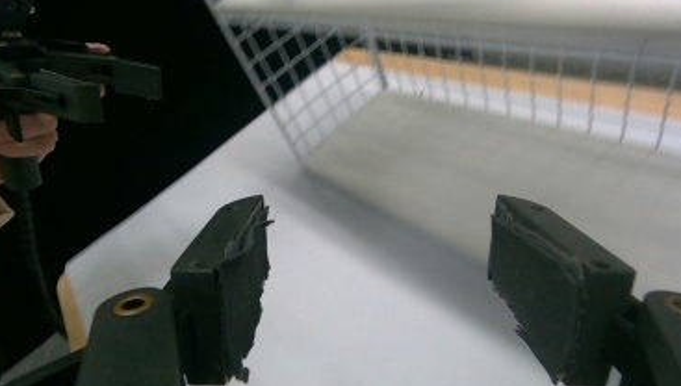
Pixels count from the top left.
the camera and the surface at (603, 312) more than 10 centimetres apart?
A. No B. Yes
A.
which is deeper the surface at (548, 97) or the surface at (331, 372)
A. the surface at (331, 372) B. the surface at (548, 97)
B.
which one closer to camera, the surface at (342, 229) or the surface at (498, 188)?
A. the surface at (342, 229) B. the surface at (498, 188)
B.
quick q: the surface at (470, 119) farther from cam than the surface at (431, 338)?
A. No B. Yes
B.
